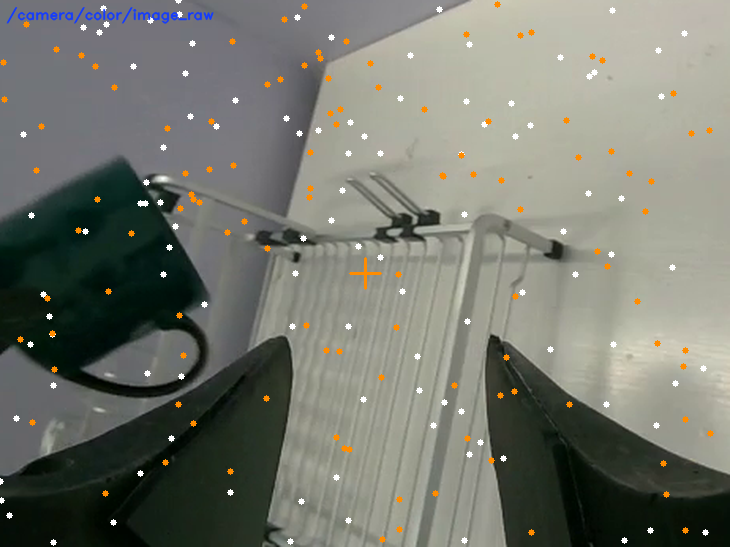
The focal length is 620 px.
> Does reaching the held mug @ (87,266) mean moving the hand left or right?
Left.
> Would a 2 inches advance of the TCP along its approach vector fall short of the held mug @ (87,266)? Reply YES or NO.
YES.
